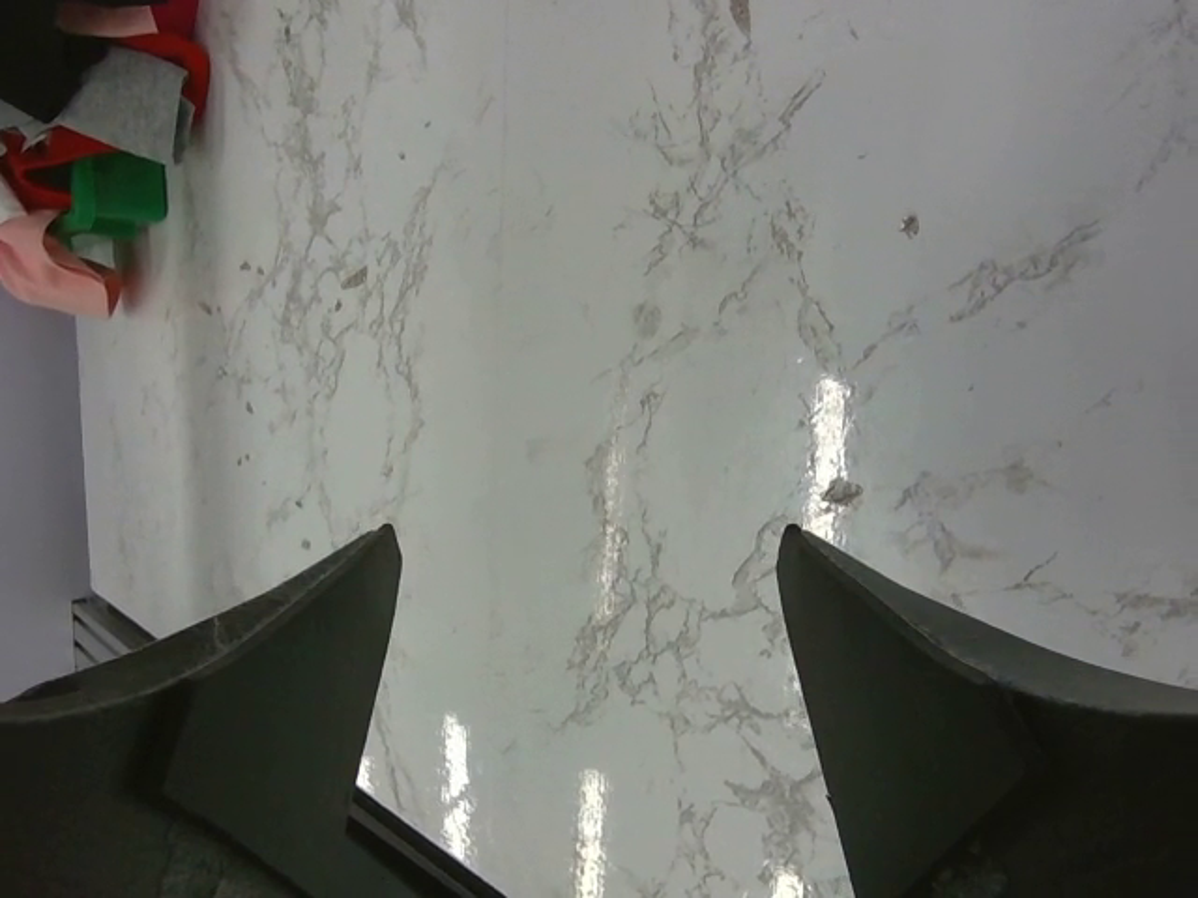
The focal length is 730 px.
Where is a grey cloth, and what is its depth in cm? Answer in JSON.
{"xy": [126, 103], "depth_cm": 44.5}
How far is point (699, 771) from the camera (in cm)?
27.8
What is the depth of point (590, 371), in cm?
29.5
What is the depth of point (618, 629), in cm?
29.7
